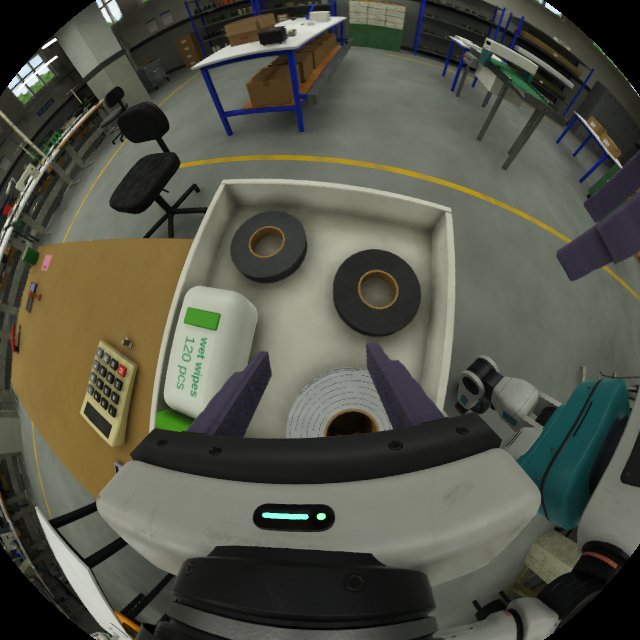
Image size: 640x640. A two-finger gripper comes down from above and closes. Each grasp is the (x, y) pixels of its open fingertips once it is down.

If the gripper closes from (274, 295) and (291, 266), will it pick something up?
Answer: No

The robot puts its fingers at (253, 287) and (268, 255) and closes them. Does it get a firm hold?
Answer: Yes

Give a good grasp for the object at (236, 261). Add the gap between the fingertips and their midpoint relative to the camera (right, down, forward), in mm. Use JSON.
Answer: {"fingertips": [[232, 268], [261, 252]], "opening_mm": 64, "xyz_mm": [-138, -113, 420]}

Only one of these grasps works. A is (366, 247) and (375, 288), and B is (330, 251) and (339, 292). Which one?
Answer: A

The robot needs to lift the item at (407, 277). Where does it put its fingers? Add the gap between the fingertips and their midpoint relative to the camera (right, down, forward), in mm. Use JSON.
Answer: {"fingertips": [[379, 305], [383, 340]], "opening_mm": 59, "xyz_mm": [103, 4, 383]}

